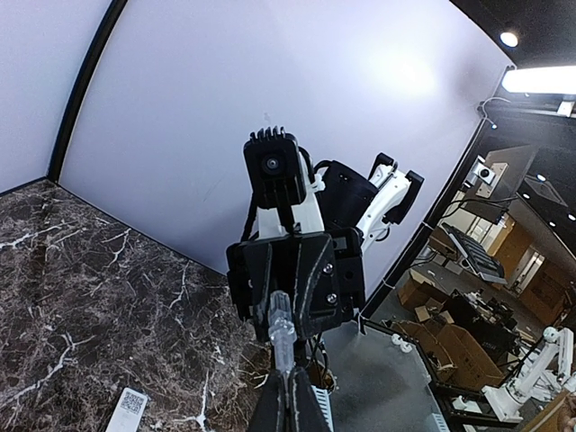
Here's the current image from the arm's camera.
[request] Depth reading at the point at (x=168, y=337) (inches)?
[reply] ~19.2 inches.
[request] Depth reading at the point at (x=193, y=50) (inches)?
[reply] ~26.1 inches.
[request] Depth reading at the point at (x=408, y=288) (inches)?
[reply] ~138.7 inches.
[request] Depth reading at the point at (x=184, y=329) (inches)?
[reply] ~20.7 inches.
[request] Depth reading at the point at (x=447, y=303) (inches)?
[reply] ~129.2 inches.
